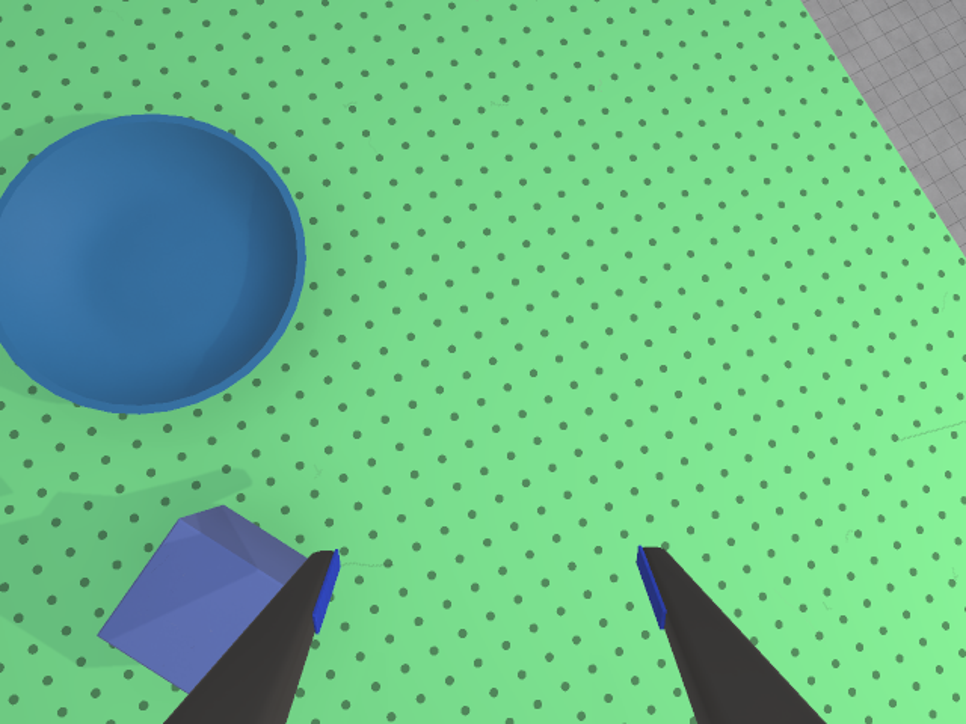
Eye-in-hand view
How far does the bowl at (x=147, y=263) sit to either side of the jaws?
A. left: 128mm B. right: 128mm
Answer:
A
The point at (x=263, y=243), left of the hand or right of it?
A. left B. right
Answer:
A
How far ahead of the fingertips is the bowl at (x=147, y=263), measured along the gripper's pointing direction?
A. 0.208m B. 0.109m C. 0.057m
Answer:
B
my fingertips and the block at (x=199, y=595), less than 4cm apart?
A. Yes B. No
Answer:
B
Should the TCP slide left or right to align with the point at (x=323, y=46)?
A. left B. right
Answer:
A
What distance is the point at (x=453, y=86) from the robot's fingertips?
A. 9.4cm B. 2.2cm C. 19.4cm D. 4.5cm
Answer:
C
